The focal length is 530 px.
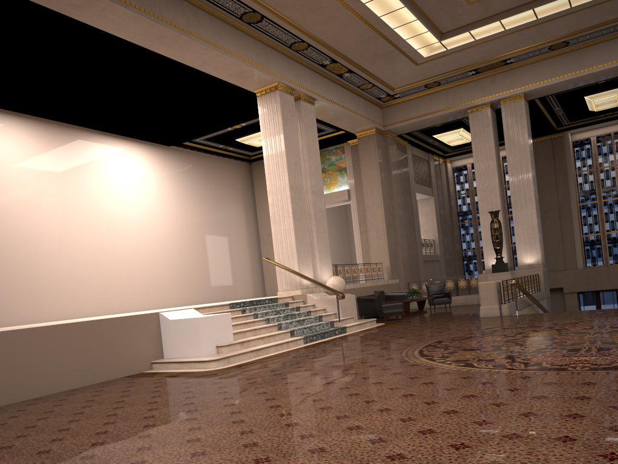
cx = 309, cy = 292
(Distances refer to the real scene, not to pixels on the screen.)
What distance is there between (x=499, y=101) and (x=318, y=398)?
1495 cm

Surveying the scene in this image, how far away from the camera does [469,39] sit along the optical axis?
47.2 feet

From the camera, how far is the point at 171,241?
1753cm

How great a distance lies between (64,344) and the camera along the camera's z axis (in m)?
7.76

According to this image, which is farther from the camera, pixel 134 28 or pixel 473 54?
pixel 473 54

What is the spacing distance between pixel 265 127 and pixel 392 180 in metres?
6.53

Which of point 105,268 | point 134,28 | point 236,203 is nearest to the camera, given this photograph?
point 134,28

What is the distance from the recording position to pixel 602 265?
72.1 feet

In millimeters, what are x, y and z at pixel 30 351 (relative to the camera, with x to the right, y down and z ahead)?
(-3836, 801, 7323)

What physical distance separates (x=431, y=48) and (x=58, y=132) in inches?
412

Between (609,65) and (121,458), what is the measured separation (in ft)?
54.8

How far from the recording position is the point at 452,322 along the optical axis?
11819 mm

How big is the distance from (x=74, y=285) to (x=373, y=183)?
33.4 ft

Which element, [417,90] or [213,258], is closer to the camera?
[417,90]

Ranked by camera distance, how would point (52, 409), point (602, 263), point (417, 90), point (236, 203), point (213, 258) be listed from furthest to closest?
point (602, 263), point (236, 203), point (213, 258), point (417, 90), point (52, 409)

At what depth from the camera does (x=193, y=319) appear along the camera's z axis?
8868 mm

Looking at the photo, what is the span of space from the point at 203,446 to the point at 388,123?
656 inches

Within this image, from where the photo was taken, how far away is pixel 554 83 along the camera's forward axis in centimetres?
1575

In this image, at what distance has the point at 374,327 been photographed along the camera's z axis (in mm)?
12815

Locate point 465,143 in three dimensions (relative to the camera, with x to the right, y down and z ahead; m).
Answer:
(6.65, -6.35, 22.58)

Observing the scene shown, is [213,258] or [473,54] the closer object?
[473,54]

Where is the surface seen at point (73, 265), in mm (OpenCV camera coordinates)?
(-6407, -749, 14454)

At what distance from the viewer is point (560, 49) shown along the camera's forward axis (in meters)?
15.6
